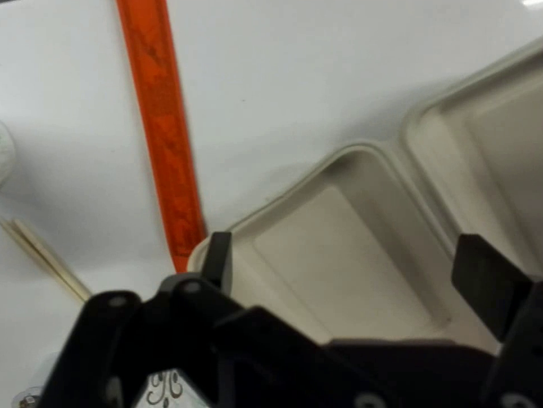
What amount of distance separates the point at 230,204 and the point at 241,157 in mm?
38

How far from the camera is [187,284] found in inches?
4.50

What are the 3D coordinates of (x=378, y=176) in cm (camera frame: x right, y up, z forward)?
(7.0, 1.8, 27.4)

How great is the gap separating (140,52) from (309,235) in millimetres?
169

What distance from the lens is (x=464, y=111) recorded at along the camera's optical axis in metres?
0.269

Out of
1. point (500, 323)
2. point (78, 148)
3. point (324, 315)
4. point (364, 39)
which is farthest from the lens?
point (324, 315)

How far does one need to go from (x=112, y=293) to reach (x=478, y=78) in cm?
24.1

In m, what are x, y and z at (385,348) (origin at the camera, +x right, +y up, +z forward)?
(0.026, -0.033, 0.094)

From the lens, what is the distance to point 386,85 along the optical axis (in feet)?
0.882

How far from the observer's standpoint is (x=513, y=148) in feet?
0.916

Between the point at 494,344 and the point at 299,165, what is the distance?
0.212 m

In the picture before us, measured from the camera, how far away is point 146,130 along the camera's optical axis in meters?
0.275

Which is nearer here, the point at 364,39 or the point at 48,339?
the point at 364,39

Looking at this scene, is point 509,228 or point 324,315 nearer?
point 509,228

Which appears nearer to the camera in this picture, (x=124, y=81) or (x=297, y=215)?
(x=124, y=81)

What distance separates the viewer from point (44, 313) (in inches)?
13.70

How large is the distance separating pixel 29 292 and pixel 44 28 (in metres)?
0.210

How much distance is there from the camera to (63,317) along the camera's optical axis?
35.0 cm

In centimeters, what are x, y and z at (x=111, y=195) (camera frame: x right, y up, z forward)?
(-11.6, 0.6, 29.8)

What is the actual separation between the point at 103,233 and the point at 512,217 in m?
0.300

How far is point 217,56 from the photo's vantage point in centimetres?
25.6

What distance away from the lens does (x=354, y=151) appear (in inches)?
10.62

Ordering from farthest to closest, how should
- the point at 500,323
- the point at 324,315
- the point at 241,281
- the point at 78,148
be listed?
the point at 324,315 > the point at 241,281 > the point at 78,148 > the point at 500,323
